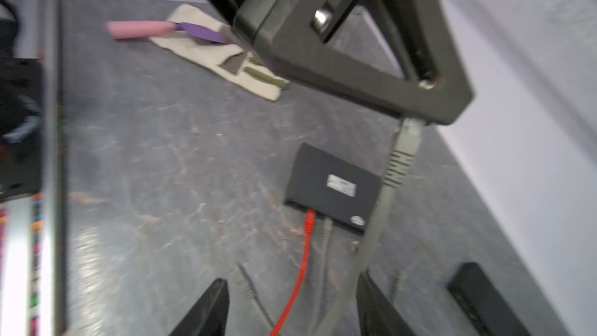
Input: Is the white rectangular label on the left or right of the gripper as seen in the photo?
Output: right
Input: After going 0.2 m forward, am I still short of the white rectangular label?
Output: Yes
